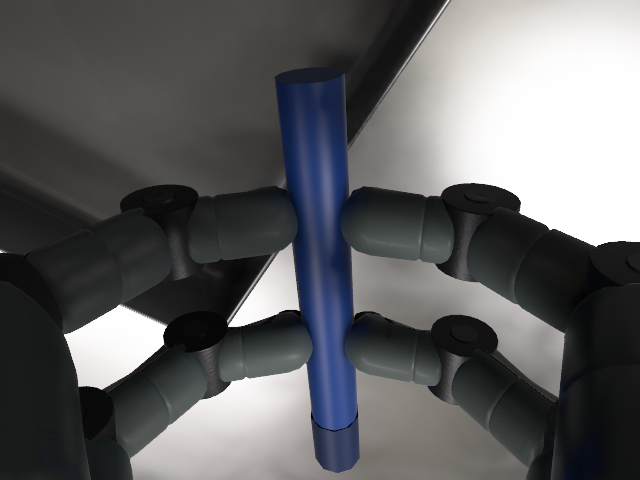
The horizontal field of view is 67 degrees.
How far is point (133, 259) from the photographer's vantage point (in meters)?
0.09

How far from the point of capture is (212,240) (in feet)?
0.33

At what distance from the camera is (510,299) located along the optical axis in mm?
92

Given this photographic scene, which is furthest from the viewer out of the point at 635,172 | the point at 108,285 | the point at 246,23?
the point at 635,172

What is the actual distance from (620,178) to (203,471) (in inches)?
9.56

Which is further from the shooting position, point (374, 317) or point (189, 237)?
point (374, 317)

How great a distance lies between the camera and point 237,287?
0.17 metres

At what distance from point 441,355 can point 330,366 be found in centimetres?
3.0

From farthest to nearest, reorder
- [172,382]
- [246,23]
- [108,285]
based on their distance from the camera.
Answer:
[246,23] → [172,382] → [108,285]

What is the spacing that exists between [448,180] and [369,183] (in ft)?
0.09

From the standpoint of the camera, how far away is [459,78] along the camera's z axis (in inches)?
5.97

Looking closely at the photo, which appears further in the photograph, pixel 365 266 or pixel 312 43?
pixel 365 266

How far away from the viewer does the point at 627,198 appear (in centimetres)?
17.1

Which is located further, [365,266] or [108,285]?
[365,266]

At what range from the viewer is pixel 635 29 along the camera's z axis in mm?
143

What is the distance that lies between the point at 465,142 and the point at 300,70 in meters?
0.08

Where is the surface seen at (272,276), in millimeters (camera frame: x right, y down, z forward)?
(-19, 15, 194)

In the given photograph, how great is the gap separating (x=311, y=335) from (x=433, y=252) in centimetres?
4.2

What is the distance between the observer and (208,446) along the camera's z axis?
0.25 meters

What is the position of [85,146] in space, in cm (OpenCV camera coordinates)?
(-8.0, -3.2, 16.5)

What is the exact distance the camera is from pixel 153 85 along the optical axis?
15.3cm

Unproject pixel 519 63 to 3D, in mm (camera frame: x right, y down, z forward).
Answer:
(62, -54, 149)
